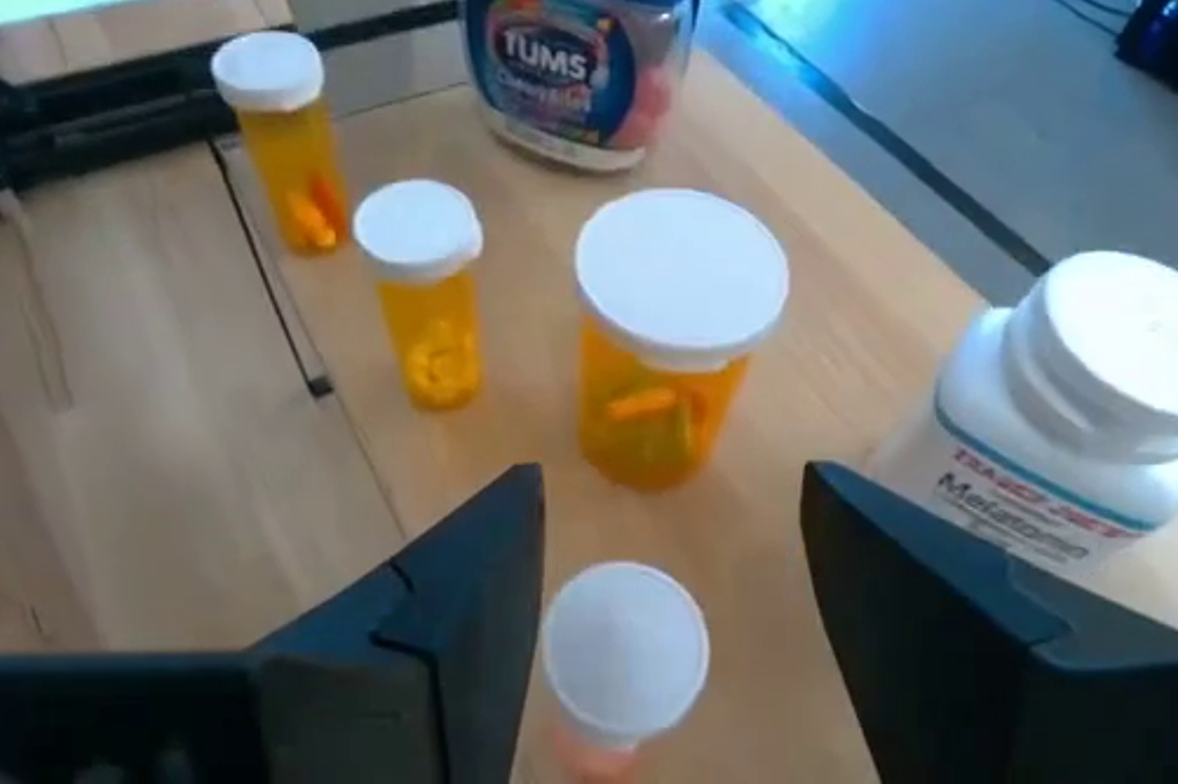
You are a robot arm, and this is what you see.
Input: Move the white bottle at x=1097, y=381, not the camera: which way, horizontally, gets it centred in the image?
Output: left
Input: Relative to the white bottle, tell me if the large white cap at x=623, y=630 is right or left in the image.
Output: left
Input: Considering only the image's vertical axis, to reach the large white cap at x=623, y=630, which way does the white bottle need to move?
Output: down
